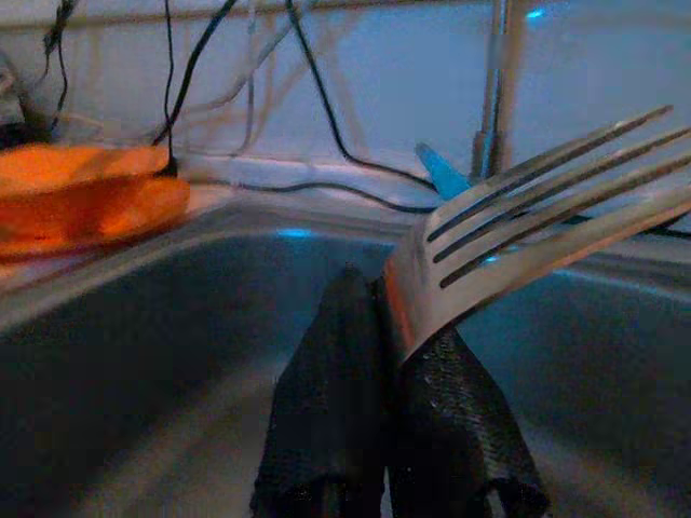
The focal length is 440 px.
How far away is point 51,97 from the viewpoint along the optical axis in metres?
0.636

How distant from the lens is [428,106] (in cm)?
40.1

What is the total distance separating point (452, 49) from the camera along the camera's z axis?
375mm

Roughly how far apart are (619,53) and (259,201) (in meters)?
0.352

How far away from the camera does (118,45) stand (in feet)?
1.742

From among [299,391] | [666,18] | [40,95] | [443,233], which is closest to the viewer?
[299,391]

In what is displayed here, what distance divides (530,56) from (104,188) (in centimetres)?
36.7

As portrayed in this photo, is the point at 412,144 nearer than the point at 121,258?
No

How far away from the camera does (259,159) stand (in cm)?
51.6

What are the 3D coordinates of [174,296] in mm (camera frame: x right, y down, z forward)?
(-146, 37, 370)

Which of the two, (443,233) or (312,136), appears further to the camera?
(312,136)

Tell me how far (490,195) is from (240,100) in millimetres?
454

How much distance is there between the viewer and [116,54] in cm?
53.9

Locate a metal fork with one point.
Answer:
(519, 227)

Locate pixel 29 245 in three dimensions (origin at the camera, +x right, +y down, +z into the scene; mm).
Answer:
(-253, -5, 345)

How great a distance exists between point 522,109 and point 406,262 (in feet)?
1.152

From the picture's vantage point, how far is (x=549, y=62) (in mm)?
358

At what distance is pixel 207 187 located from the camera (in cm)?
52.1
